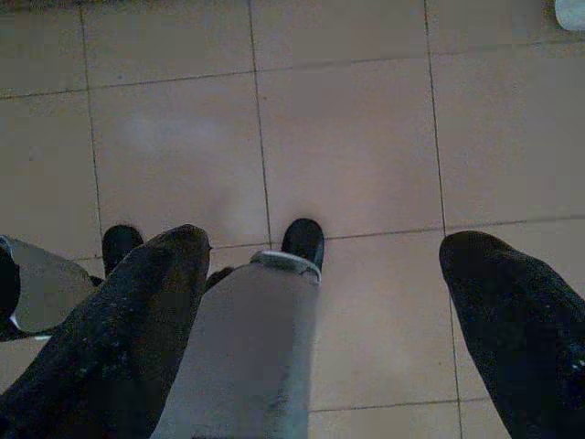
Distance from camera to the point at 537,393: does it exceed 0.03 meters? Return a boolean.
True

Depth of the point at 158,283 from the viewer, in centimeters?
The camera is 7.0 centimeters from the point at 158,283.

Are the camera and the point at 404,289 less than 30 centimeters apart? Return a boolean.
False

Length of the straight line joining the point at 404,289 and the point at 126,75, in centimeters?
~59.4 centimeters

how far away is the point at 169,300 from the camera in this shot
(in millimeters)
Around 73 millimeters.

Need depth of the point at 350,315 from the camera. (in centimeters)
It's about 62.8 centimeters away.

